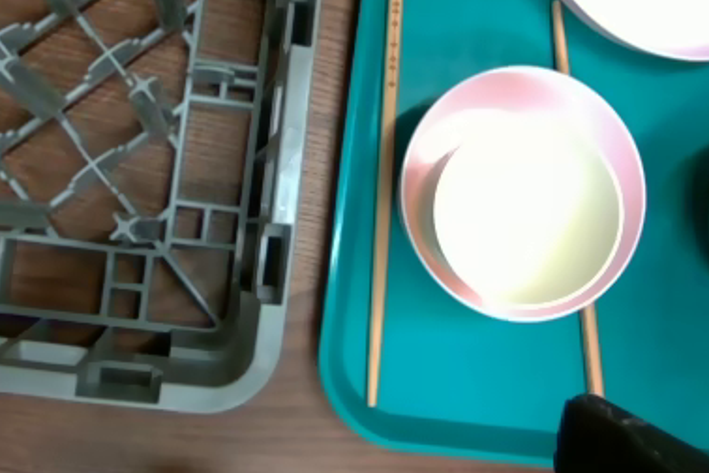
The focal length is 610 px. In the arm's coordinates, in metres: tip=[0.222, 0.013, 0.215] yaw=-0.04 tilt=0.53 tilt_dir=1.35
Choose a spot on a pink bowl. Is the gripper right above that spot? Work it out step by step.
Pink bowl: pixel (516, 89)
Spot straight below the gripper: (222, 296)
Error right in the image: about 0.136 m
Error up in the image: about 0.102 m
Image right, in the arm's axes = (cos(yaw), sin(yaw)) = (cos(-0.04), sin(-0.04)) = (0.999, -0.040)
Image up, in the arm's axes = (-sin(yaw), cos(yaw)) = (0.040, 0.999)
Move = error right * image right + error up * image up = 0.136 * (0.999, -0.040) + 0.102 * (0.040, 0.999) = (0.140, 0.096) m
New position = tip + move = (0.222, 0.013) + (0.140, 0.096) = (0.362, 0.109) m
Distance to move = sqrt(0.140^2 + 0.096^2) = 0.170 m
Lined up (within 0.02 m)? 0.170 >= 0.02, so no
